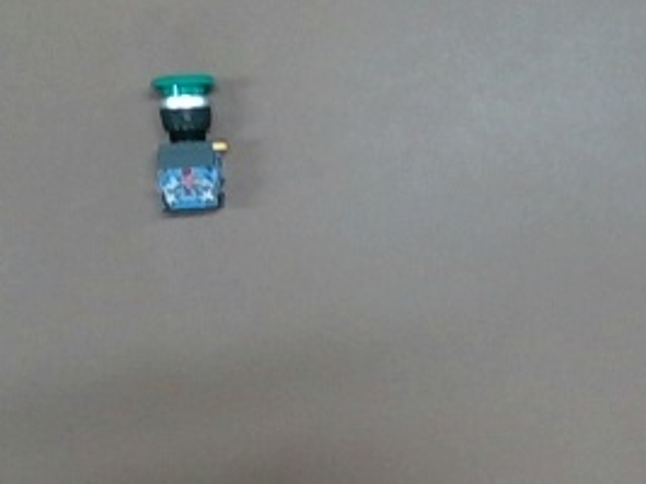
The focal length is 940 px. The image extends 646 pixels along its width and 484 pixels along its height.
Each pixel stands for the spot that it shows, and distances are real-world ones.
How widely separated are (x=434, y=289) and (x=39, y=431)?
26.1cm

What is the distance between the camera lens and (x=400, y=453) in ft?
1.880

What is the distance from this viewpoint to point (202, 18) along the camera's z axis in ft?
1.875

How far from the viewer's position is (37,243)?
58.3 centimetres

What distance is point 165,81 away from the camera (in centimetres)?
54.6

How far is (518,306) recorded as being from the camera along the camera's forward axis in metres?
0.565

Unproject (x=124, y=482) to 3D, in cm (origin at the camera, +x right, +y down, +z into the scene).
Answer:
(-12.4, 15.1, 58.5)

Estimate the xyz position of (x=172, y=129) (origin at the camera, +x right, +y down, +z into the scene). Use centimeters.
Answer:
(-8.6, -6.5, 55.5)

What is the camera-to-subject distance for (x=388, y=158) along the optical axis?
567mm

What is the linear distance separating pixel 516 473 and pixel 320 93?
0.858 feet

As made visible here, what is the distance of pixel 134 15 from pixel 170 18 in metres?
0.022

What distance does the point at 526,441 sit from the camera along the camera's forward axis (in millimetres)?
567

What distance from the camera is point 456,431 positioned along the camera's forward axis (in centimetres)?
57.0

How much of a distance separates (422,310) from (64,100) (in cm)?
25.1

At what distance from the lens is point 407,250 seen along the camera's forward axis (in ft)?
1.864

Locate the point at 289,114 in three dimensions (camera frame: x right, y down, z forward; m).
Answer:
(-0.020, -0.075, 0.570)

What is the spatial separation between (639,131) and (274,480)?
0.308m

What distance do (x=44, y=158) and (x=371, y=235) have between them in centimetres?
20.3
